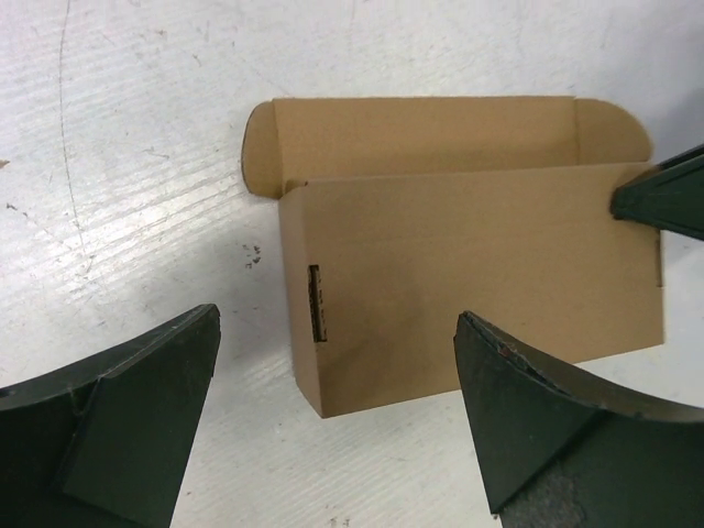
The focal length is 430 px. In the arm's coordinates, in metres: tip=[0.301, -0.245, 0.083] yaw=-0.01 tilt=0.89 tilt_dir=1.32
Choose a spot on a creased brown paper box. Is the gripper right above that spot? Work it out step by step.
Creased brown paper box: at (429, 209)
Going straight down, the gripper lands at: (324, 312)
Error right in the picture ≈ 0.044 m
Error up in the picture ≈ 0.040 m
Picture right, in the arm's axes = (cos(yaw), sin(yaw)) = (cos(-0.01), sin(-0.01)) = (1.000, -0.010)
Picture up, in the arm's axes = (-sin(yaw), cos(yaw)) = (0.010, 1.000)
Move = error right * picture right + error up * picture up = 0.044 * (1.000, -0.010) + 0.040 * (0.010, 1.000) = (0.044, 0.040) m
Goal = tip + move = (0.301, -0.245) + (0.044, 0.040) = (0.345, -0.205) m
Distance to move = sqrt(0.044^2 + 0.040^2) = 0.059 m
Lined up (within 0.02 m)? 0.059 >= 0.02, so no
